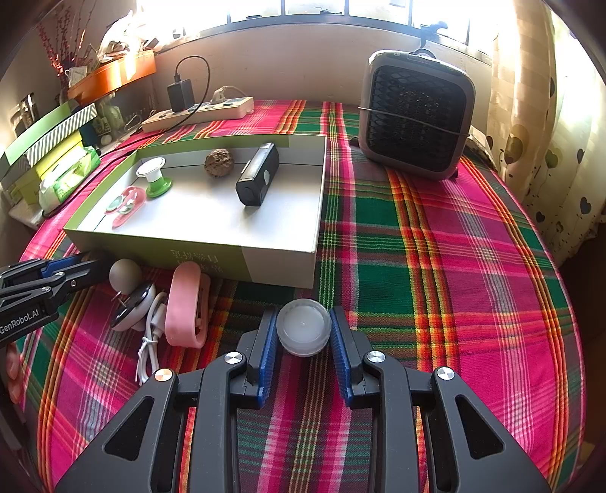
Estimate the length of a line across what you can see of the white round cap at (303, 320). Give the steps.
Real span ≈ 2.9 cm
Edge pixels: (303, 298), (303, 357)
Span in pixels = 357 − 298 = 59 px
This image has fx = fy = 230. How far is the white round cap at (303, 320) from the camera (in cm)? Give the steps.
Depth = focal length × real span ÷ span in pixels = 230 × 2.9 ÷ 59 = 11.3 cm
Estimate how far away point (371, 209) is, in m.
0.187
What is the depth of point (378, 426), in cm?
4.9
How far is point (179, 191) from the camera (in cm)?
20.8
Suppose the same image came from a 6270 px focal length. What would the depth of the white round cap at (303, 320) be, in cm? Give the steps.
Depth = focal length × real span ÷ span in pixels = 6270 × 2.9 ÷ 59 = 308.2 cm
